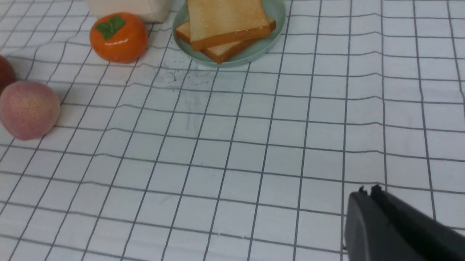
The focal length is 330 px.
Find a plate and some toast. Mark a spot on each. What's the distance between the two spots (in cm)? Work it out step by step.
Plate: pixel (275, 12), depth: about 53.6 cm
Toast: pixel (228, 21), depth: about 49.1 cm
Gap in the image plane: about 8.1 cm
Depth gap = 53.6 - 49.1 = 4.5 cm
Distance = sqrt(gap in the image plane^2 + depth gap^2) = sqrt(8.1^2 + 4.5^2) = 9.3 cm
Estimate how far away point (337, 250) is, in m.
0.347
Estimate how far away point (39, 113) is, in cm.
45.7
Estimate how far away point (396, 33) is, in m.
0.483
